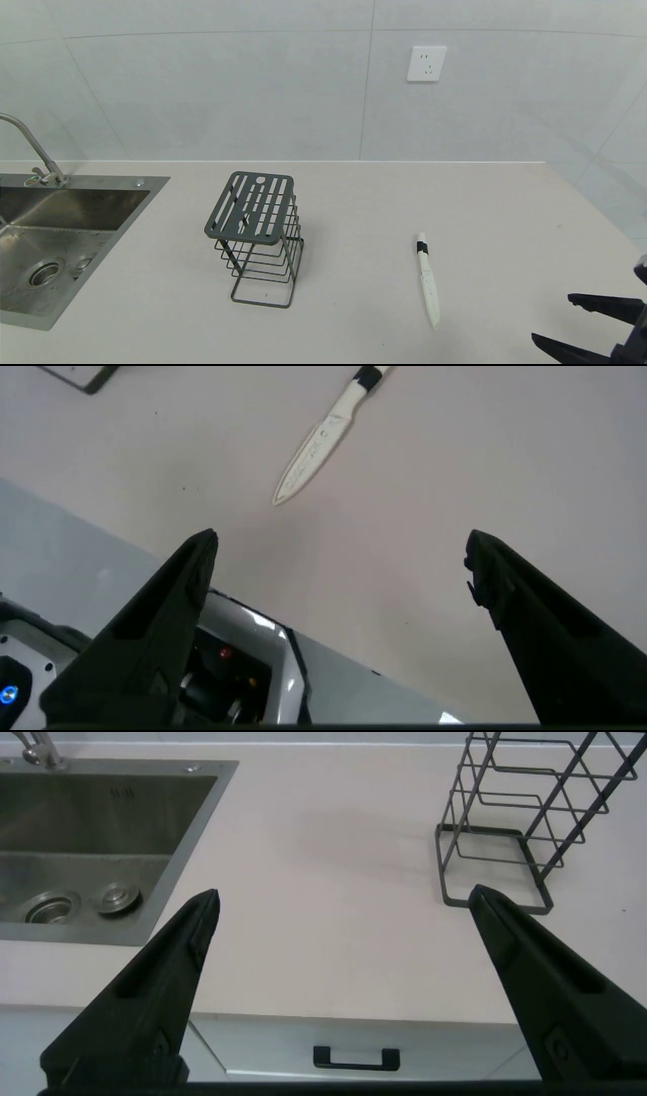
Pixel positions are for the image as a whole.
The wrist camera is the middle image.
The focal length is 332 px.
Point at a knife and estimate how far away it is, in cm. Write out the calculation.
Location: (323, 441)
Edge pixels: (317, 424), (340, 441)
Apparent size = sqrt((340 - 317)^2 + (441 - 424)^2) = 29 px
Physical size: about 2.8 cm
Distance = focal length * physical size / apparent size = 332 * 2.8 / 29 = 32.1 cm
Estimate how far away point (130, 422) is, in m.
0.356
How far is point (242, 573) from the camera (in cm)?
30.7
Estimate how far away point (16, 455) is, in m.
0.367
